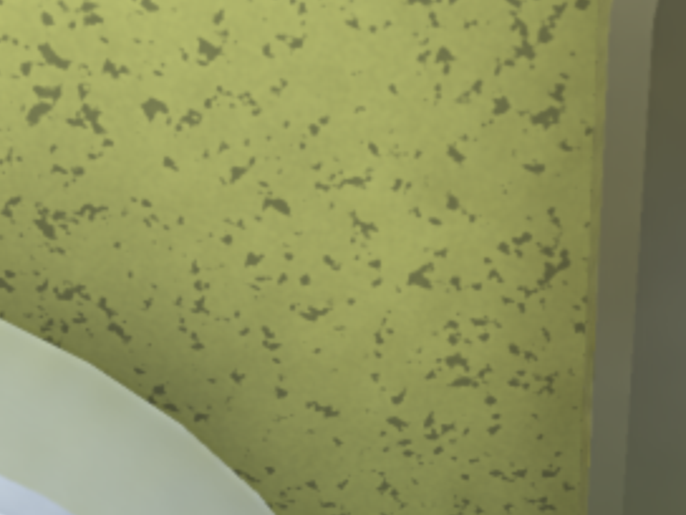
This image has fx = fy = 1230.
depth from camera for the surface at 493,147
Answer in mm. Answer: 113
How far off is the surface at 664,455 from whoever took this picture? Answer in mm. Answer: 125
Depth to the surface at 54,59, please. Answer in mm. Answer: 116
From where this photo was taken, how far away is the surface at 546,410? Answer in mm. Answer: 129
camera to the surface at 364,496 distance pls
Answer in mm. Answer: 139
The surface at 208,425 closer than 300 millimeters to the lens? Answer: Yes
